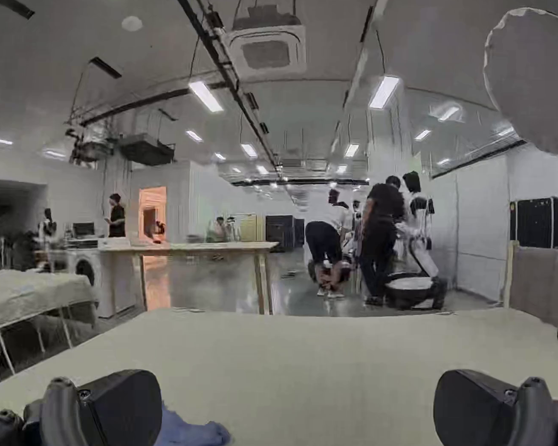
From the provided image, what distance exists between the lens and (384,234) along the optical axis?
7.895 ft

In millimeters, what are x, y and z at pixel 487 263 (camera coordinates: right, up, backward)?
(2528, -408, -2197)

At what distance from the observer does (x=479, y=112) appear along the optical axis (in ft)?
17.677

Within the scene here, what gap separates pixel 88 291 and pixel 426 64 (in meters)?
7.256

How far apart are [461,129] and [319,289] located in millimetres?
7437

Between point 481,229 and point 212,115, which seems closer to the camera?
point 481,229

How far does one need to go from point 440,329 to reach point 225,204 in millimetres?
7758

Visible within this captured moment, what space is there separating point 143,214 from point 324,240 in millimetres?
6530

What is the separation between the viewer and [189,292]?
3500 millimetres

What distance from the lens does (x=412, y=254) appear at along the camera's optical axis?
2421 millimetres

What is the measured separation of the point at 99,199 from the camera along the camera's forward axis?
6214 millimetres

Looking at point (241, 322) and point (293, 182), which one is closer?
point (241, 322)

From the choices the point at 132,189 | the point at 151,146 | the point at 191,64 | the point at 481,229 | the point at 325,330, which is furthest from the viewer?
the point at 132,189

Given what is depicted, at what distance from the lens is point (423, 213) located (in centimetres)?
224.0

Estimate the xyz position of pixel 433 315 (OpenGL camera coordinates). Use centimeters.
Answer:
(75.4, -43.7, -95.8)

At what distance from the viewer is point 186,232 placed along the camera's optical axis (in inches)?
269.85

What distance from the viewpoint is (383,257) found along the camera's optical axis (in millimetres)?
2528

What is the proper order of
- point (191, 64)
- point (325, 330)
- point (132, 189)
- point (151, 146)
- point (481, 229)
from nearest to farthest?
point (325, 330), point (481, 229), point (191, 64), point (151, 146), point (132, 189)

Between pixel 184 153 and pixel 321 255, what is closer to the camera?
pixel 321 255

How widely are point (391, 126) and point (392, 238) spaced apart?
457.1 cm

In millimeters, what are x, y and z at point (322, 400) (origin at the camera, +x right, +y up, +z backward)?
(97, -416, -459)

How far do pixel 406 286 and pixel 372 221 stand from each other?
78.7 cm

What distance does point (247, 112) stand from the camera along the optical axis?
17.934ft
